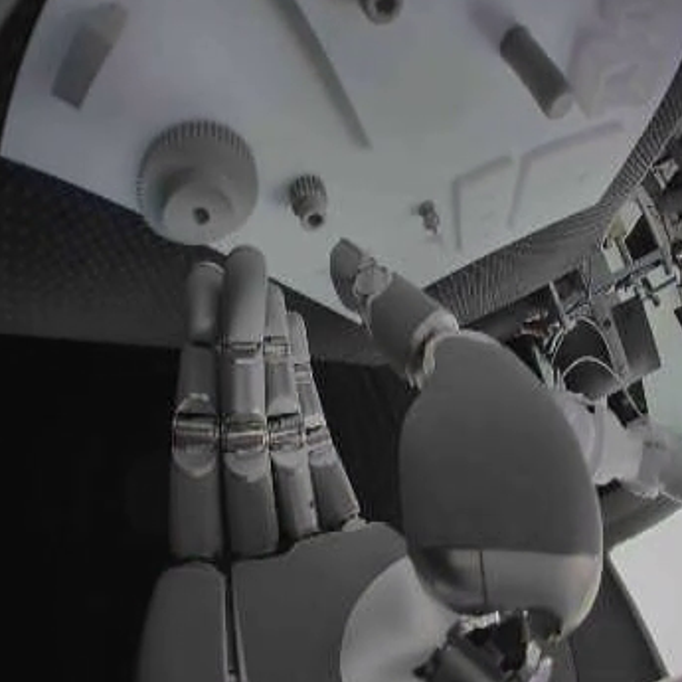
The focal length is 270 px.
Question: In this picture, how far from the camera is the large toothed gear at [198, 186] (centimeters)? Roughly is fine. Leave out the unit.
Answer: 10

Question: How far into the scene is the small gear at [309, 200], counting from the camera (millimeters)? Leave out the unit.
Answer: 143

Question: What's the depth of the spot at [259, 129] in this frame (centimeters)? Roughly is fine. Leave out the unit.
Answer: 11

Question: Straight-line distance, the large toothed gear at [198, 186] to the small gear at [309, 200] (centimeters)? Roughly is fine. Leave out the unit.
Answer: 6

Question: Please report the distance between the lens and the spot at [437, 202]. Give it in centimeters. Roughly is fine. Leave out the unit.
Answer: 20

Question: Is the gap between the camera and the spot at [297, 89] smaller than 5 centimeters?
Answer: No

